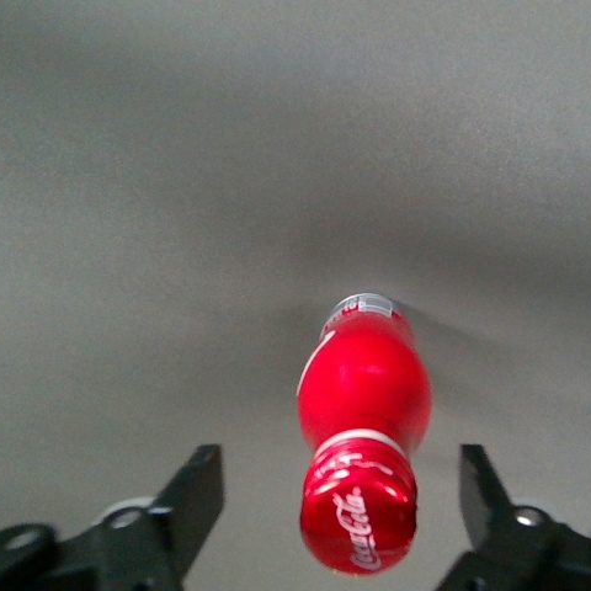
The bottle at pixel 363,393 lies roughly 0.031 m from the fingertips.
